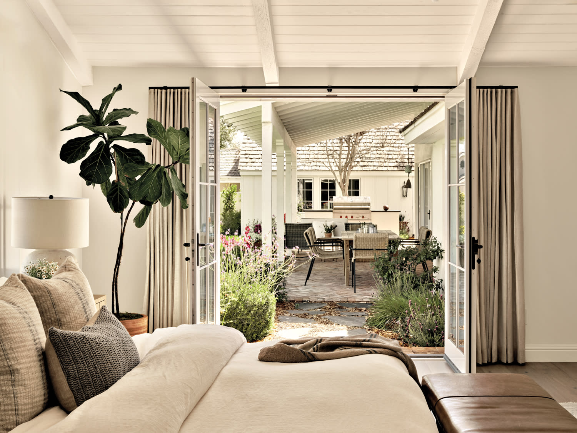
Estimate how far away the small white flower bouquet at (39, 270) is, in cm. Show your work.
Opposite edges: (25, 265), (55, 273)
Physical size ≈ 19.4 cm
Size in the image = √((55 − 25)² + (273 − 265)²) = 31 px
Focal length ≈ 480 px
Depth = focal length × physical size / size in the image = 480 × 19.4 / 31 = 300.4 cm
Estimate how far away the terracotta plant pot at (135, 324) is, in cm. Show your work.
Opposite edges: (121, 323), (147, 316)
Physical size ≈ 20.6 cm
Size in the image = √((147 − 121)² + (323 − 316)²) = 27 px
Depth = focal length × physical size / size in the image = 480 × 20.6 / 27 = 366.2 cm
